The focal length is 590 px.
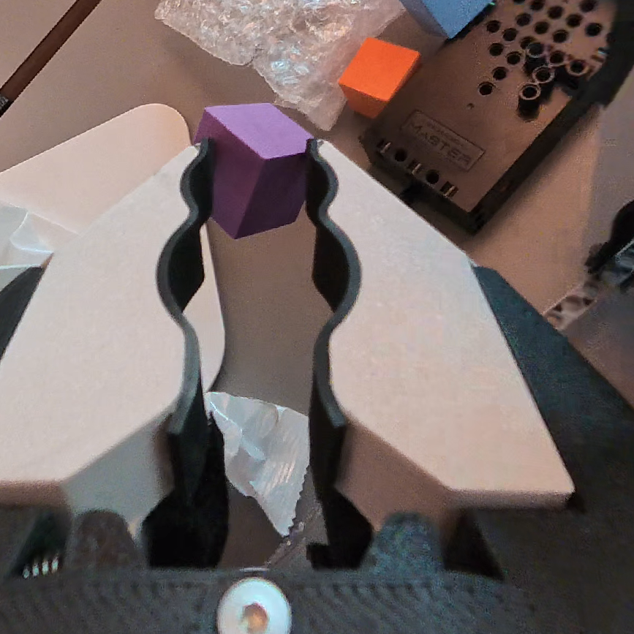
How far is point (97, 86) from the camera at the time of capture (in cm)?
32.2

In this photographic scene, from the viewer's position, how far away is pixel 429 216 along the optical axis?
0.25 m

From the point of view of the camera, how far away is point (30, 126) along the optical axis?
332 millimetres

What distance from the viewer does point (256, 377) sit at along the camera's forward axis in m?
0.26

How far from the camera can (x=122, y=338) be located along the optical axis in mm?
81

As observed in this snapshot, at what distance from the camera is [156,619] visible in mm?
54

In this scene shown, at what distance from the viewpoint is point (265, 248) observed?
0.874 feet
